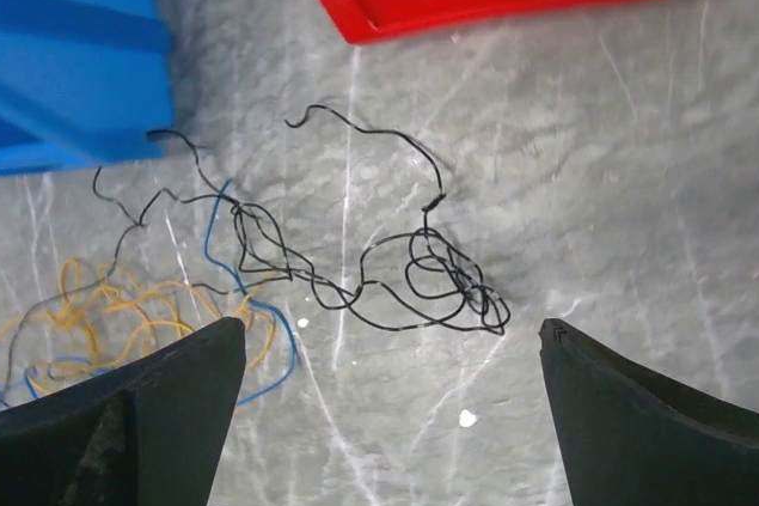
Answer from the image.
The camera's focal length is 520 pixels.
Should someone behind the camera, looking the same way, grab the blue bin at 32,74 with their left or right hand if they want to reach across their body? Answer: Right
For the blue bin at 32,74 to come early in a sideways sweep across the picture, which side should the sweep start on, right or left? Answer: Left
